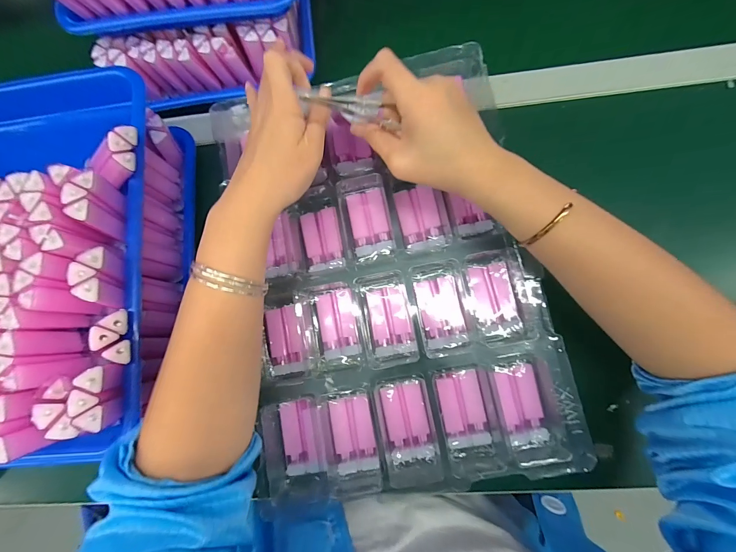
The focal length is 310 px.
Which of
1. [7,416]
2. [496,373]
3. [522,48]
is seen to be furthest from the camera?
[522,48]

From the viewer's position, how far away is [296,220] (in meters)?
0.34

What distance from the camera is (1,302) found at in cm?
20.7

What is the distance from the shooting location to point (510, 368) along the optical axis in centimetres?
29.3

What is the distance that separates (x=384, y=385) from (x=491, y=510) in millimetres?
180

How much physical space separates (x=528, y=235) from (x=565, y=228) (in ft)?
0.08

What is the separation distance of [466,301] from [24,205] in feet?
1.17

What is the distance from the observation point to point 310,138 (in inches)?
9.61

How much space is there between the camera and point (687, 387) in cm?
21.0

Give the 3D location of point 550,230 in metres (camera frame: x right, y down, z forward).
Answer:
(0.135, -0.034, 0.230)

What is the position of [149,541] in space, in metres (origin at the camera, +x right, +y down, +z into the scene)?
(-0.130, 0.158, 0.185)

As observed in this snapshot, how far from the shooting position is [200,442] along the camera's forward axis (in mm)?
221

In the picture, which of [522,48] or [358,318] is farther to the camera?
[522,48]

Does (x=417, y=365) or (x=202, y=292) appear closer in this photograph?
(x=202, y=292)

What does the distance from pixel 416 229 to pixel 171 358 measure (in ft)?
0.80

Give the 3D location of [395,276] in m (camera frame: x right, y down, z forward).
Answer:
(0.028, 0.001, 0.316)

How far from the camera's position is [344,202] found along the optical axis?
331 mm

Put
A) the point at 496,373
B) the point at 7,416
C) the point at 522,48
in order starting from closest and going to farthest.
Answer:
1. the point at 7,416
2. the point at 496,373
3. the point at 522,48

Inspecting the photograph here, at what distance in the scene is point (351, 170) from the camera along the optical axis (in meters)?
0.34

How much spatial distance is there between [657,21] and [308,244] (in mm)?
508

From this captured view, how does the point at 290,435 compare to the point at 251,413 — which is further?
the point at 290,435

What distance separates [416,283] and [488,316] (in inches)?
3.02

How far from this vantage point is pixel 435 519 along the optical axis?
0.904 ft
